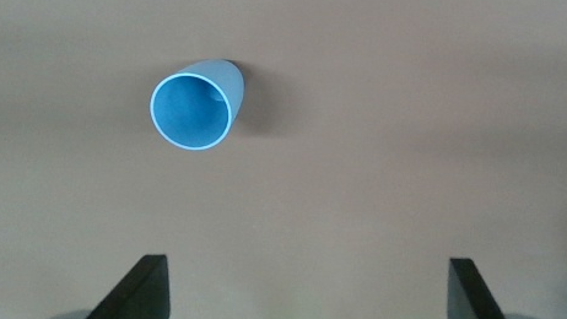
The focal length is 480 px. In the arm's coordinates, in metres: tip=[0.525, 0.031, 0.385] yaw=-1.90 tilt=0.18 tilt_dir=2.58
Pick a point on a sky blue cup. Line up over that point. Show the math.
Sky blue cup: pixel (195, 103)
Spot straight below the gripper: (345, 50)
Gap right in the image: about -0.164 m
Gap up in the image: about -0.052 m
Image right, in the arm's axes = (cos(yaw), sin(yaw)) = (cos(-1.90), sin(-1.90)) = (-0.323, -0.946)
Image up, in the arm's axes = (-sin(yaw), cos(yaw)) = (0.946, -0.323)
Move = gap right * image right + gap up * image up = -0.164 * (-0.323, -0.946) + (-0.052) * (0.946, -0.323) = (0.004, 0.172) m
New position = tip + move = (0.525, 0.031) + (0.004, 0.172) = (0.529, 0.203) m
Length of the move = sqrt(0.004^2 + 0.172^2) = 0.172 m
Lined up already (within 0.02 m)? 0.172 >= 0.02, so no
